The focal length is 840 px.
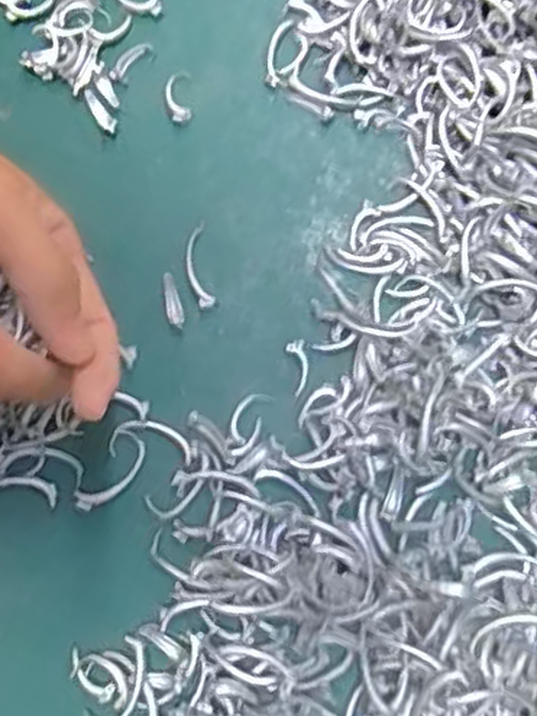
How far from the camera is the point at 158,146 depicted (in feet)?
1.065

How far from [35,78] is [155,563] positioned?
0.633 feet

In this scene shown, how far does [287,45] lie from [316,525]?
188mm

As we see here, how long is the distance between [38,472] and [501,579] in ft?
0.542

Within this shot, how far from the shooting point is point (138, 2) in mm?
330

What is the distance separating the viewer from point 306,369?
12.38 inches

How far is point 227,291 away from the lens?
0.319 meters

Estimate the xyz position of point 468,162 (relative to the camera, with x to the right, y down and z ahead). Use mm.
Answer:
(75, -75, 319)

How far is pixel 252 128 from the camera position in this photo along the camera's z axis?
331mm

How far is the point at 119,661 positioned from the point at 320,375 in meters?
0.121

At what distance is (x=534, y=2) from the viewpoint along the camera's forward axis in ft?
1.067

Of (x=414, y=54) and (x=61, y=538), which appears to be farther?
(x=414, y=54)

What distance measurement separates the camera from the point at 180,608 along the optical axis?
29.5cm

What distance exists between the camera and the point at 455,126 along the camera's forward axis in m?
0.329

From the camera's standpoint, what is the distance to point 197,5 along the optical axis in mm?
336

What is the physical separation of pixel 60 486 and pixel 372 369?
4.76 inches

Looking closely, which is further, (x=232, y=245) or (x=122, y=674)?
(x=232, y=245)

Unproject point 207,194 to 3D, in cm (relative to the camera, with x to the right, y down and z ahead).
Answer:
(-2.4, -6.5, 32.4)

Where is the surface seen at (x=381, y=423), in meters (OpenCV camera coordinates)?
(0.039, 0.022, 0.308)

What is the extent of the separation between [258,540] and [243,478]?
0.071 ft
